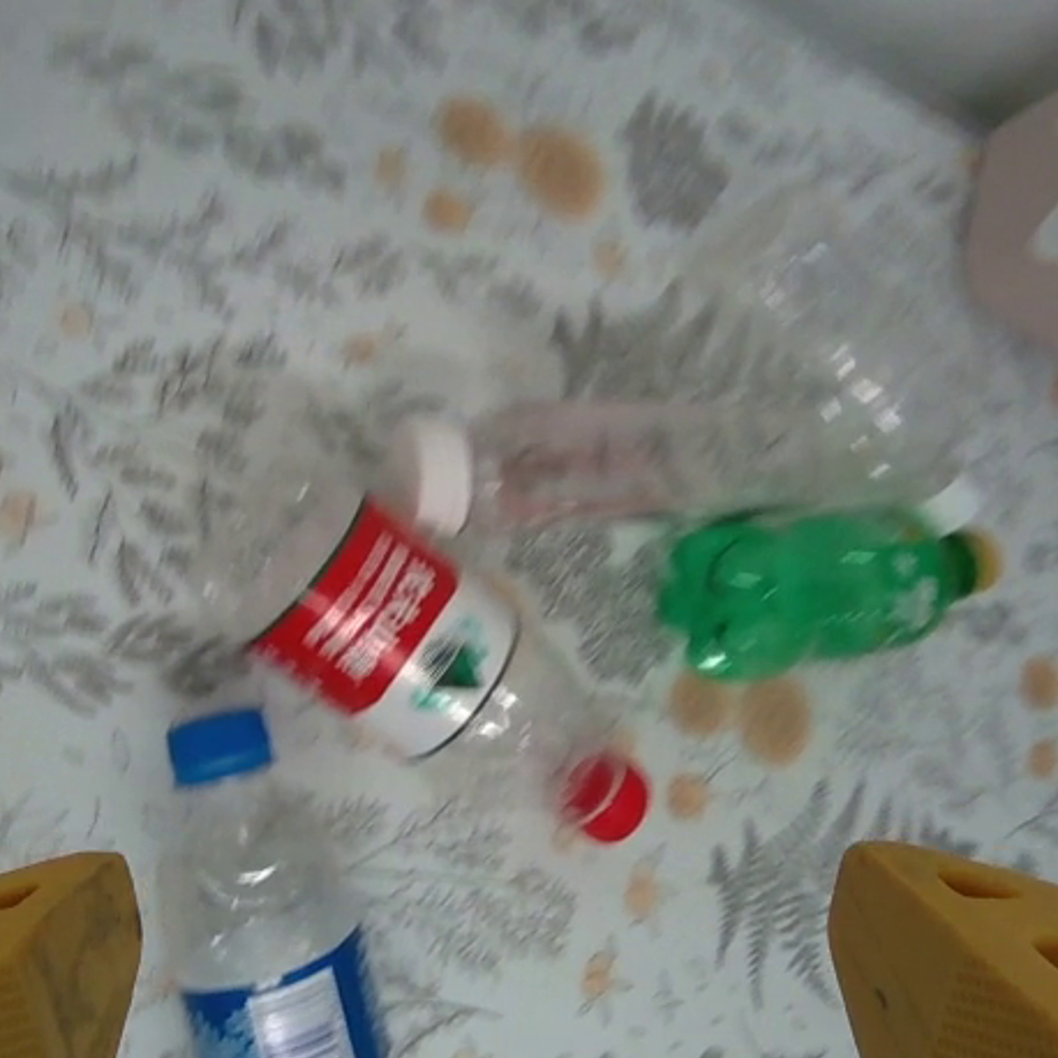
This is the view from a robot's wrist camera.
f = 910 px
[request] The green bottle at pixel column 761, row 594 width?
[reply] 2.2 in.
